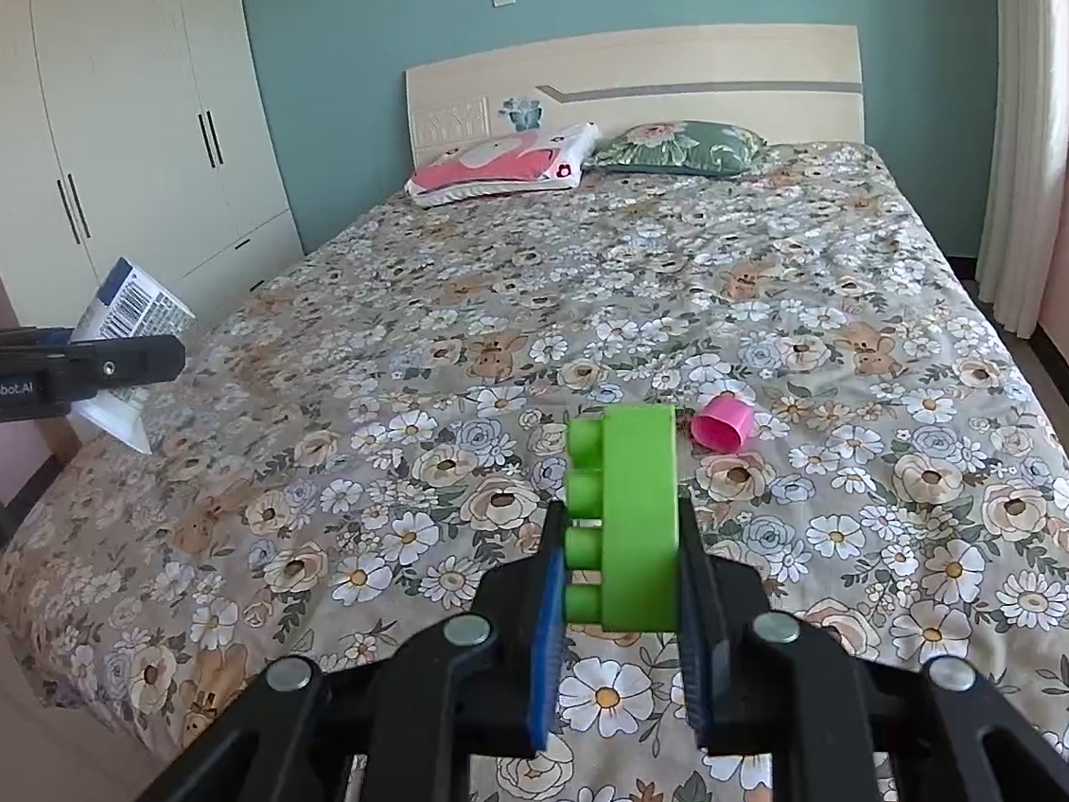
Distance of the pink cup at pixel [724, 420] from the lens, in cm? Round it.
About 70 centimetres.
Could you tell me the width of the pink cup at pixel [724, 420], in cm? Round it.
About 8 centimetres, judging by the image.
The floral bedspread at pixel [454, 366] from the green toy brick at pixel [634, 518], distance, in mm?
My estimate is 903 millimetres.
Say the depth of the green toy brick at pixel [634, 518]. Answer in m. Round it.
It's 0.11 metres away.
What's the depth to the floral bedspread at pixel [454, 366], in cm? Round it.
About 96 centimetres.
